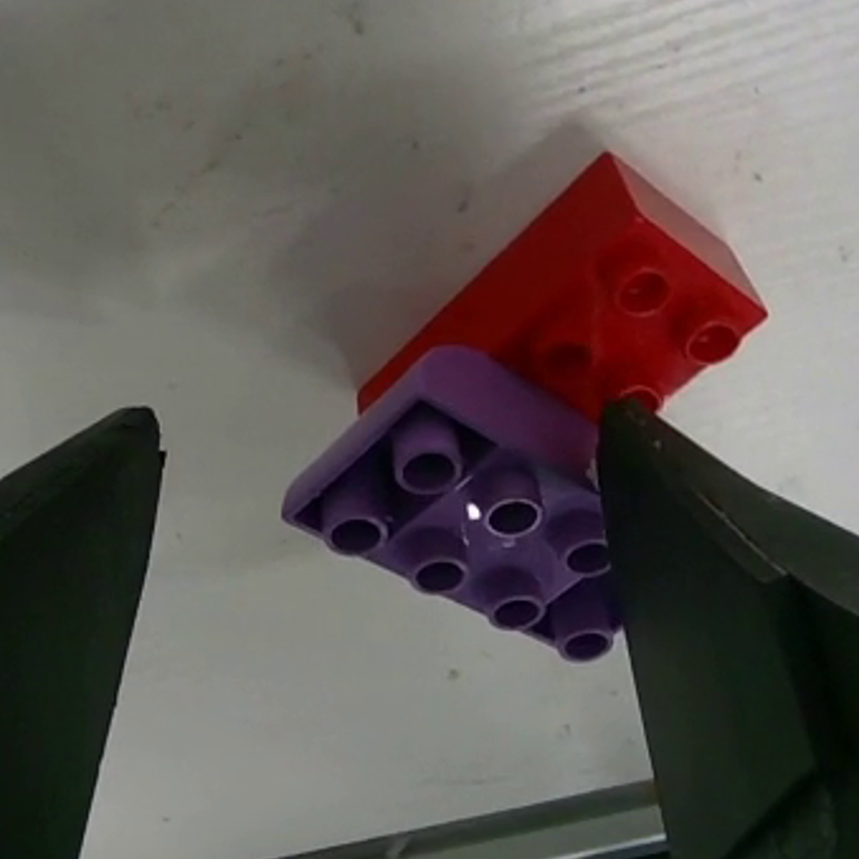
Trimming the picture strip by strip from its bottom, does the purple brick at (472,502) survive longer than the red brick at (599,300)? No.
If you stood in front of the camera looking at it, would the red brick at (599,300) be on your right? No.
